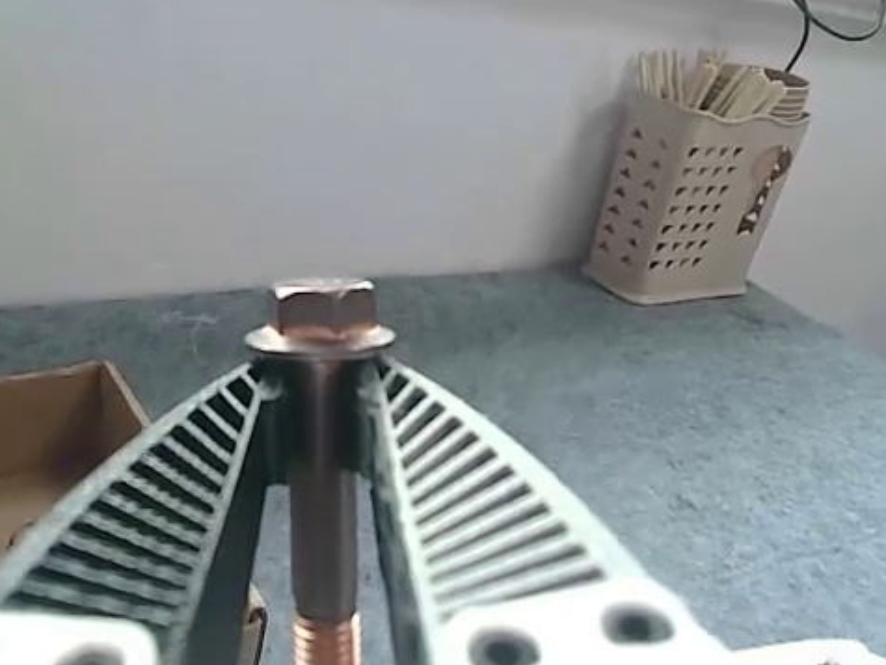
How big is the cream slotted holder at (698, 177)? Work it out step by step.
Actual size ≈ 15.4 cm
Edges: (667, 301), (717, 118)
Size in pixels = sqrt((717 - 667)^2 + (301 - 118)^2) = 190 px
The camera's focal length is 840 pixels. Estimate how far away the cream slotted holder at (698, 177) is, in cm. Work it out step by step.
Depth = focal length * actual size / size in pixels = 840 * 15.4 / 190 = 68.1 cm
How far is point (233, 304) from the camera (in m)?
0.55
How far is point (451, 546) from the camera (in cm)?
8.5
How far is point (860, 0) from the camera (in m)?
0.69
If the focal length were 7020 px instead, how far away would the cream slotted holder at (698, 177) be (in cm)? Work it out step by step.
Depth = focal length * actual size / size in pixels = 7020 * 15.4 / 190 = 569.0 cm
